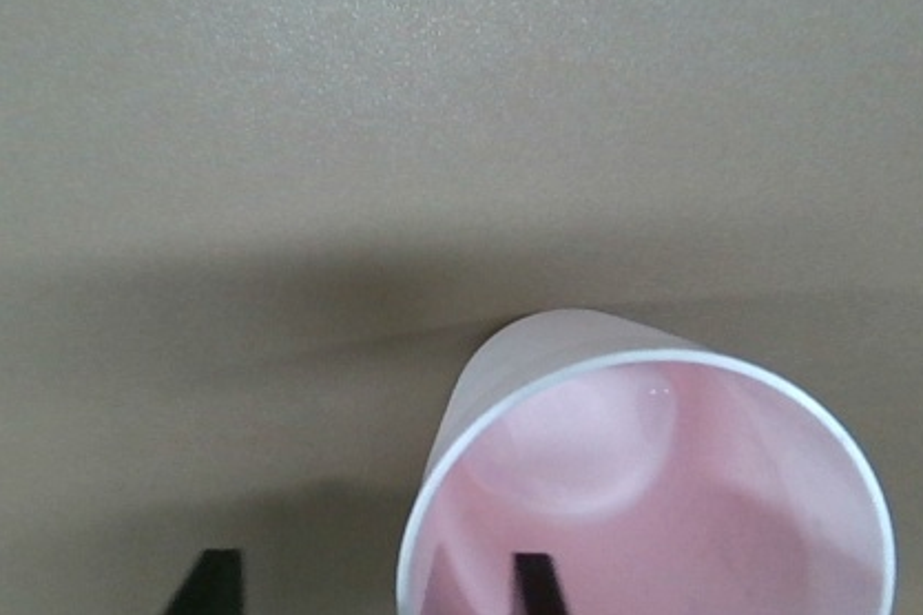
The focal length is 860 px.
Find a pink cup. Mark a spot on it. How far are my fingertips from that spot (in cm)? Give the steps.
Where the fingertips would meet: pixel (375, 599), depth ≈ 16.4 cm
Pink cup: pixel (704, 507), depth ≈ 18.2 cm
Forward = object depth − fingertip depth = 18.2 − 16.4 = 1.8 cm
Right of the fingertips ≈ 6.9 cm
Down from the fingertips ≈ -1.3 cm
Straight-line distance = √(forward² + right² + down²) = √(1.8² + 6.9² + (-1.3)²) = 7.2 cm
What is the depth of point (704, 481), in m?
0.186
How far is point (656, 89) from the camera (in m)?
0.200
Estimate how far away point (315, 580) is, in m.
0.217
